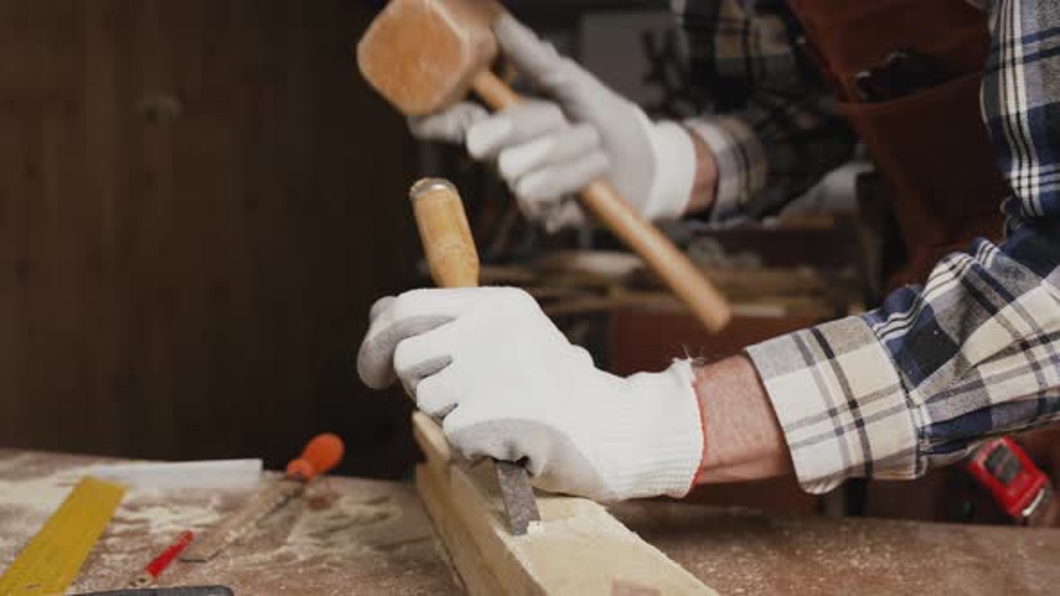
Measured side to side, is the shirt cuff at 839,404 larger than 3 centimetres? Yes
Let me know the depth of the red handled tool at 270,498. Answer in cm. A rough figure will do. Roughly 113 centimetres
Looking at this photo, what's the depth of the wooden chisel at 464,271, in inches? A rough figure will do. Roughly 39 inches
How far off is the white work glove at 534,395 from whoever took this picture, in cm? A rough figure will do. Roughly 92 centimetres
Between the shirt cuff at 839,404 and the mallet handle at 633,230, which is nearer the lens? The shirt cuff
